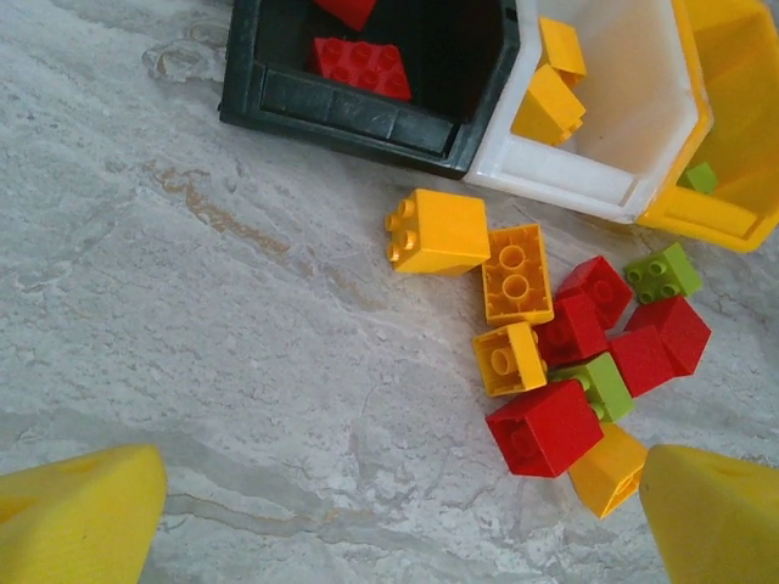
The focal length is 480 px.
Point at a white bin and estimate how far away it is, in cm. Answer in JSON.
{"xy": [606, 173], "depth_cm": 26.9}
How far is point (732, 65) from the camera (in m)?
0.359
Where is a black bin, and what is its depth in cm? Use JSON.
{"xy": [458, 45], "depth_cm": 24.8}
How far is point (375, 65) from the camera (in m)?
0.250
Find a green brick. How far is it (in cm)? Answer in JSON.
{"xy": [661, 276], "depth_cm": 29.7}
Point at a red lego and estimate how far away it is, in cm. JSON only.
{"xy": [548, 426], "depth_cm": 21.9}
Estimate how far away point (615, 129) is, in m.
0.301
